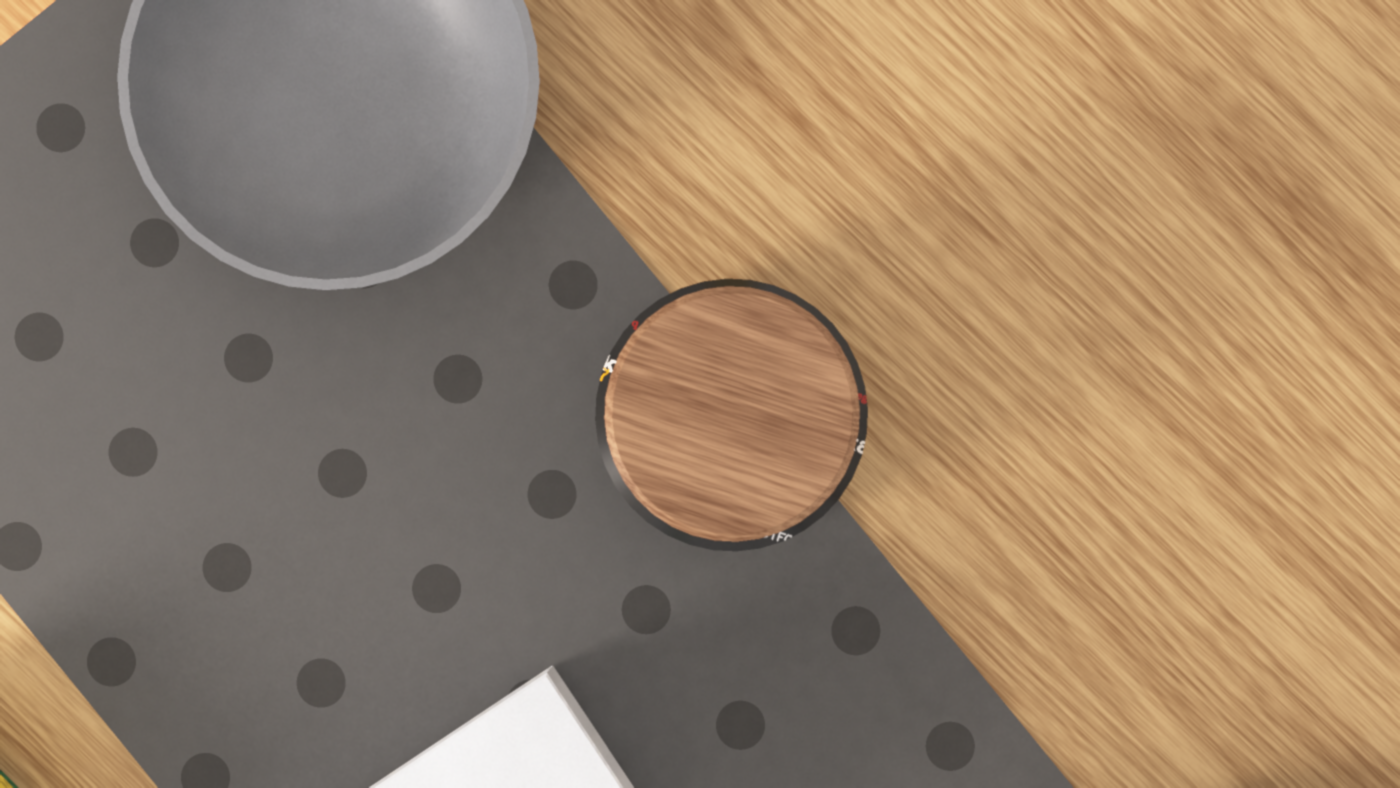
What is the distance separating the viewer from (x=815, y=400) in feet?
3.771

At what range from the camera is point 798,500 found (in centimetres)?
114.9

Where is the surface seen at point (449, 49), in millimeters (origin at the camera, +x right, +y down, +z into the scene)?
(-73, -100, 1275)

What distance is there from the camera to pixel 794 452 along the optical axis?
1.149 metres

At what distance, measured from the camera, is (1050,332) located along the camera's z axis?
128.0 cm

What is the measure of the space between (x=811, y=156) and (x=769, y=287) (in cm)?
12.0

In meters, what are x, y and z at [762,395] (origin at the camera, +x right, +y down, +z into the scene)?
(0.016, 0.000, 1.149)

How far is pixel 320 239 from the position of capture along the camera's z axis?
1267 mm

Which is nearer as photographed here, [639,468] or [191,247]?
[639,468]

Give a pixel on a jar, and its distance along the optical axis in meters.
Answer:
[731,414], 1.149 meters

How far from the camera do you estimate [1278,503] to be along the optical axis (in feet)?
4.198

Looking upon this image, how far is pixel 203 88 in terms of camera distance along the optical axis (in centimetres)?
127.3

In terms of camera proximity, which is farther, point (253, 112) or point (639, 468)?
point (253, 112)

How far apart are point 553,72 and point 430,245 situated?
0.227ft

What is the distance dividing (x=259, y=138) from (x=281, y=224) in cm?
2.8

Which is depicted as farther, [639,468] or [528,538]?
[528,538]

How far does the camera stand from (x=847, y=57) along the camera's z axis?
1.282 meters

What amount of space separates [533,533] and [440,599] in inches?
1.31
